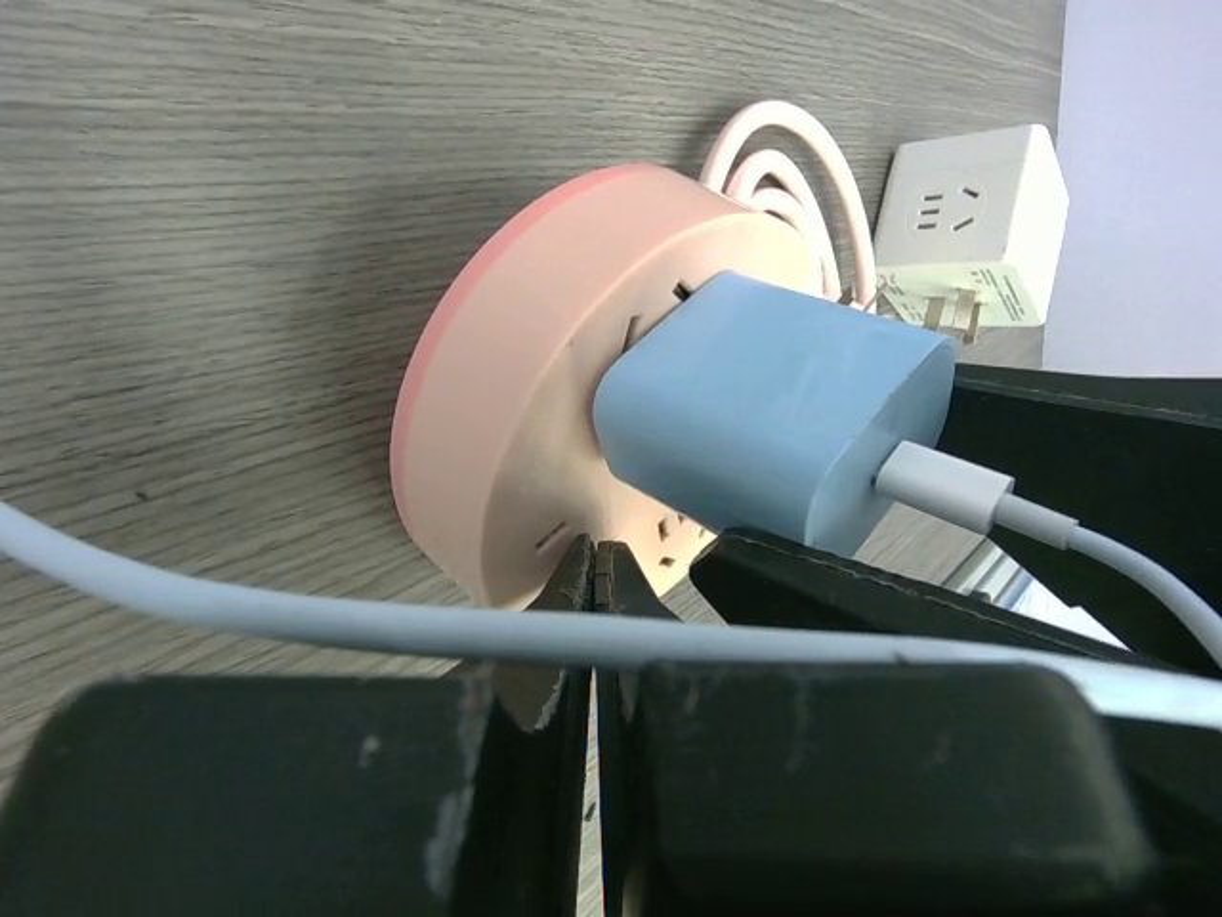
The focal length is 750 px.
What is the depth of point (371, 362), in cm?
15.1
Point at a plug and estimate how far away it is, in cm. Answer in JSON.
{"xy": [757, 411], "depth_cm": 10.8}
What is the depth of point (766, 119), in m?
0.227
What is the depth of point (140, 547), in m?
0.124
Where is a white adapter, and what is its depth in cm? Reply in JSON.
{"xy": [969, 234], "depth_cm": 28.6}
